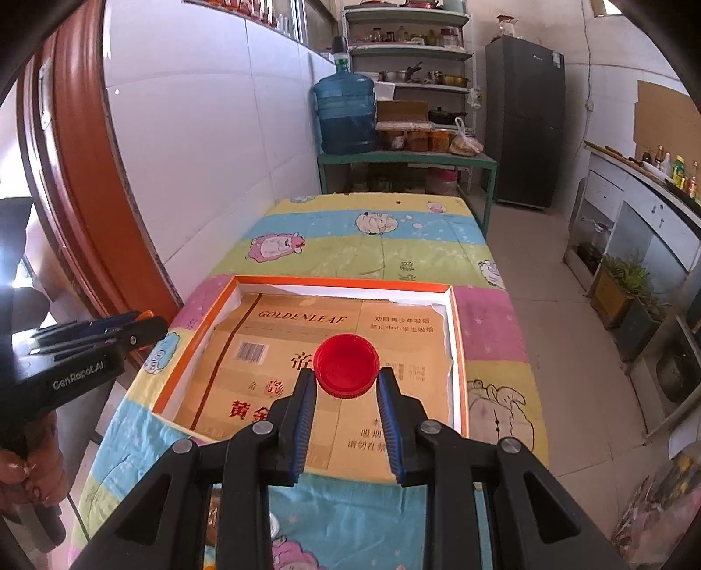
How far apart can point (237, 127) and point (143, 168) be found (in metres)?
0.296

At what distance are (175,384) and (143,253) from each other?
7.90 inches

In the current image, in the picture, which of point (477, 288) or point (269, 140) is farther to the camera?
point (269, 140)

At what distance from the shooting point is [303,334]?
31.3cm

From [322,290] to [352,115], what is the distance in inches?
40.40

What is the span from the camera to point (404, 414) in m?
0.084

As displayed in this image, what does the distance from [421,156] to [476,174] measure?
137.7 centimetres

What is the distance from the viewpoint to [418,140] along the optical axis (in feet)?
3.344

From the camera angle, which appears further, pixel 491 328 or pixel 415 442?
pixel 491 328

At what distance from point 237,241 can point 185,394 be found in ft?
1.240

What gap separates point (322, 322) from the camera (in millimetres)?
328

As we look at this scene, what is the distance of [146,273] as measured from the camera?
12.28 inches

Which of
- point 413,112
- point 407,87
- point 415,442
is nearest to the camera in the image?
point 415,442

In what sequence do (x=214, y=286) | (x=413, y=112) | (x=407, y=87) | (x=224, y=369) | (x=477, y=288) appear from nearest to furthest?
1. (x=224, y=369)
2. (x=477, y=288)
3. (x=214, y=286)
4. (x=413, y=112)
5. (x=407, y=87)

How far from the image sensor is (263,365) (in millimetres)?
281

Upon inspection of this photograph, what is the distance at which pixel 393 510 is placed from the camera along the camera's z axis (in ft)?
0.555

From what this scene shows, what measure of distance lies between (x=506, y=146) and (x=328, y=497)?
226.7cm

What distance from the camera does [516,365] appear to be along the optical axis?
25.7 cm

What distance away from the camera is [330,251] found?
453mm

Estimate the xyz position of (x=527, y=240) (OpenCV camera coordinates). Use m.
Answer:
(1.169, -0.431, 1.435)

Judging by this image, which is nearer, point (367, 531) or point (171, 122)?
point (367, 531)

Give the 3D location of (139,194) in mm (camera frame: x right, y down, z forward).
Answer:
(-295, -159, 272)

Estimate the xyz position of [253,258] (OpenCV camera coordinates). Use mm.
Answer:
(-172, -87, 463)
